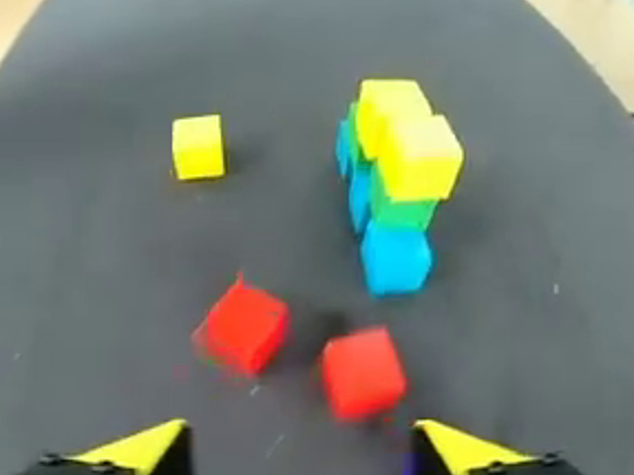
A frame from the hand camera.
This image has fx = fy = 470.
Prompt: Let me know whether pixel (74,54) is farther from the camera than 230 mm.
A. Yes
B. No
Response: A

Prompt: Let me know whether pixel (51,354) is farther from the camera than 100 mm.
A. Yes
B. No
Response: A

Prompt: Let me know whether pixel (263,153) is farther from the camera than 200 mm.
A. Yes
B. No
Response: A

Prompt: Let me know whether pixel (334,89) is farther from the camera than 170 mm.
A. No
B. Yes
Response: B

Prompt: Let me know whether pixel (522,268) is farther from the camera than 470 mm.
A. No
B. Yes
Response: A

